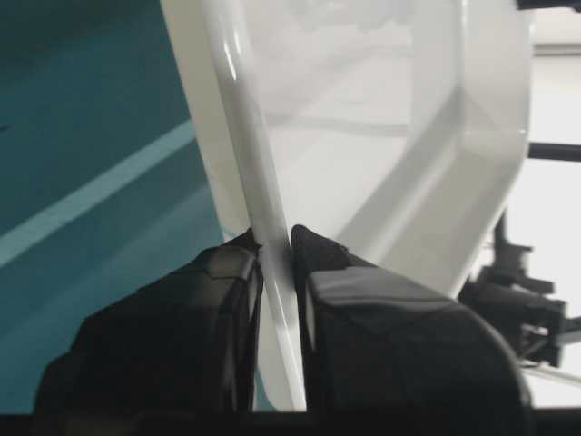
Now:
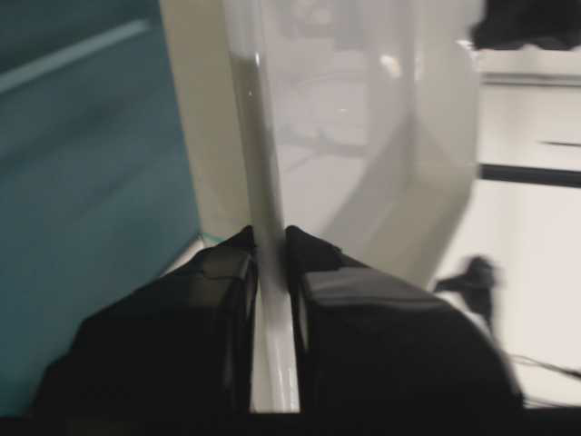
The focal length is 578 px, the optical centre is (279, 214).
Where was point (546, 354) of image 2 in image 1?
out of view
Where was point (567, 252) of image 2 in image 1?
out of view
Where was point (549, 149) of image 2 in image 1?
out of view
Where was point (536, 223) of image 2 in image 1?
out of view
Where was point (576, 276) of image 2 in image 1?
out of view
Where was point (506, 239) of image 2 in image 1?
out of view
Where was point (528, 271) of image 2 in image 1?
out of view
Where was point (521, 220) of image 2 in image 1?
out of view
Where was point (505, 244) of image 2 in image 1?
out of view
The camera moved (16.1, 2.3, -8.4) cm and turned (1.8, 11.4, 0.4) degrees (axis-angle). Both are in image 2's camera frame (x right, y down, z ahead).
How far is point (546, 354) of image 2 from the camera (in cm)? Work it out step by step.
Same point in image 1: out of view, so can't triangulate
Estimated depth ≈ 169.7 cm
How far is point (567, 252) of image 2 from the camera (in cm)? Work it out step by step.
Same point in image 1: out of view, so can't triangulate
Estimated depth ≈ 152.2 cm
